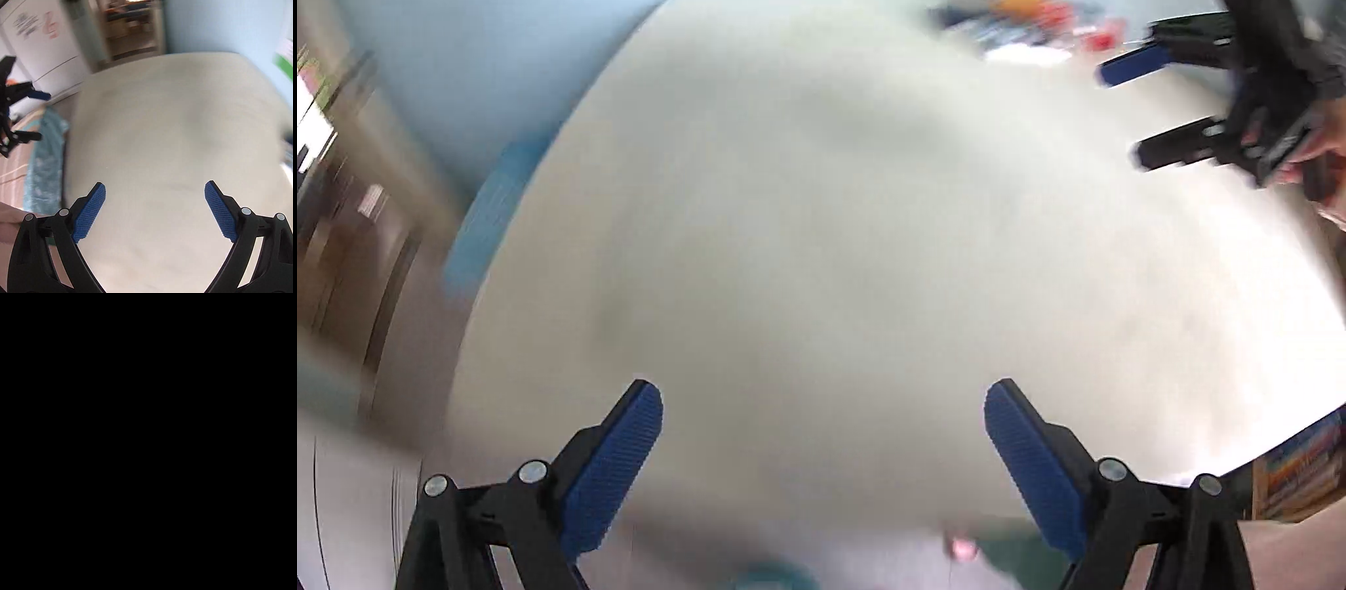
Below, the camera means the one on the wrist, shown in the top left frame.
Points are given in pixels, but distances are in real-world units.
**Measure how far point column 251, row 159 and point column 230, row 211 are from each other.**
20.0 centimeters

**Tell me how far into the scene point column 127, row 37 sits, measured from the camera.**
186.2 centimeters

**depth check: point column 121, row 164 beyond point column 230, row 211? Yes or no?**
Yes

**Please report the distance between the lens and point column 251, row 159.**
19.9 centimeters

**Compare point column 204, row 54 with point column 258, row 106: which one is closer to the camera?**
Point column 258, row 106

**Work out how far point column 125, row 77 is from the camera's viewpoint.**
33.4 centimeters

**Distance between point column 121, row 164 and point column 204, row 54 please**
42.5 centimeters

